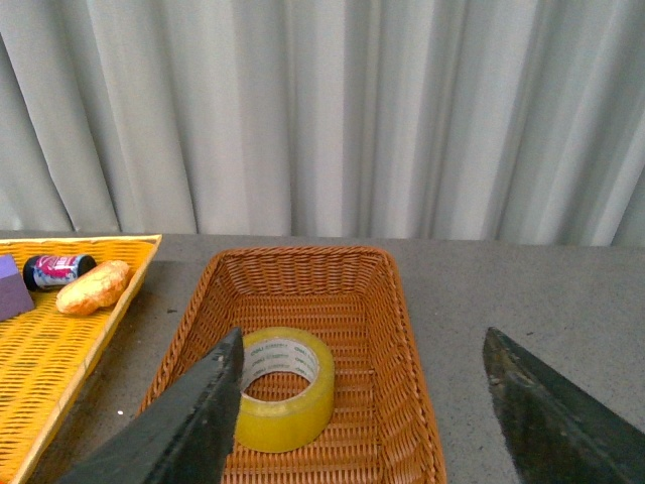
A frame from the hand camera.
(1) how much to nudge the hand left or right for the tape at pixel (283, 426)
Solution: 41 mm left
(2) Question for the scene: gripper goes 70 mm ahead in its facing direction — is the tape still beyond it?
Solution: yes
(3) Does the robot need to move its hand up or down, as its camera sees things, to point at the tape?
Solution: down
